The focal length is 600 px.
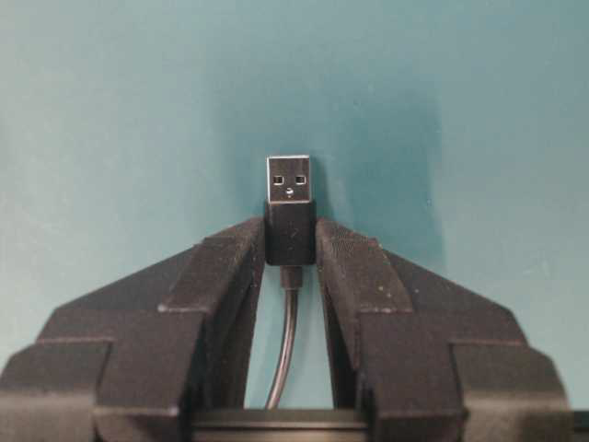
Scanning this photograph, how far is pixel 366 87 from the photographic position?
0.501ft

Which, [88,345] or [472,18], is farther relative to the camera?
[472,18]

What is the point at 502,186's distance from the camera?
0.157m

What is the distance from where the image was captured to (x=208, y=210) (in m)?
0.165

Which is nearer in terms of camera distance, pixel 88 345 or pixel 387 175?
pixel 88 345

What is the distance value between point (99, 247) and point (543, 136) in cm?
12.4

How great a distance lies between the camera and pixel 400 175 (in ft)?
0.518

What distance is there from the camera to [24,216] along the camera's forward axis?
17.0 cm

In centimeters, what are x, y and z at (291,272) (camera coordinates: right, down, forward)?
(0.0, 1.2, 17.0)

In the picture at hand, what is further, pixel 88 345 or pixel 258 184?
pixel 258 184

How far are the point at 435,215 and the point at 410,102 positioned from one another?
0.030m

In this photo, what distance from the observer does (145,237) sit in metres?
0.168

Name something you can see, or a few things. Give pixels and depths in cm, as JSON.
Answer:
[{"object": "USB", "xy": [288, 205], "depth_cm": 16.4}]

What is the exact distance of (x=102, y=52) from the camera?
15.5 cm

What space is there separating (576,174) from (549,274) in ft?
0.091

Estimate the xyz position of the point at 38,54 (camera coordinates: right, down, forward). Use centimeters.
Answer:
(-6.6, -4.6, 15.7)

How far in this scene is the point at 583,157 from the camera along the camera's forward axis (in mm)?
153

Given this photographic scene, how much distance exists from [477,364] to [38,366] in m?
0.052
